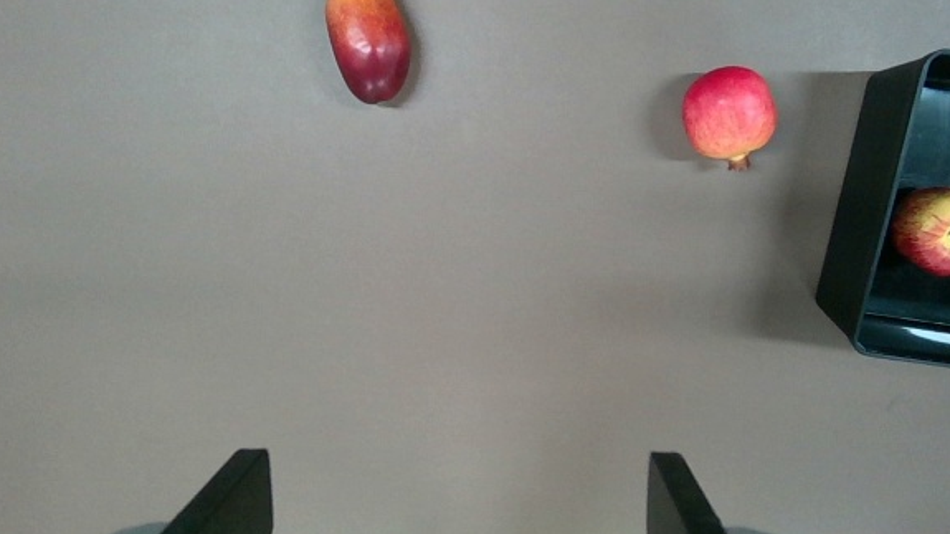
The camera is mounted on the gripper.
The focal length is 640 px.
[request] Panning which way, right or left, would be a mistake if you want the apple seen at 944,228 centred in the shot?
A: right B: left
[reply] B: left
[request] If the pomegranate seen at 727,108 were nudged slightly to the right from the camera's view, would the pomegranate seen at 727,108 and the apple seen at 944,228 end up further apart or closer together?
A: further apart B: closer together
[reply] B: closer together
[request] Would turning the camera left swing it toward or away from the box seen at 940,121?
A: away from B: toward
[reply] A: away from
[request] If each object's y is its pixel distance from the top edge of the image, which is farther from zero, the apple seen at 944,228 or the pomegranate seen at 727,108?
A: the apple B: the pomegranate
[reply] A: the apple
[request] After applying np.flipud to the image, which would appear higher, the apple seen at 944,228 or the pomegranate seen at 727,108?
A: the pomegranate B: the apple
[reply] B: the apple
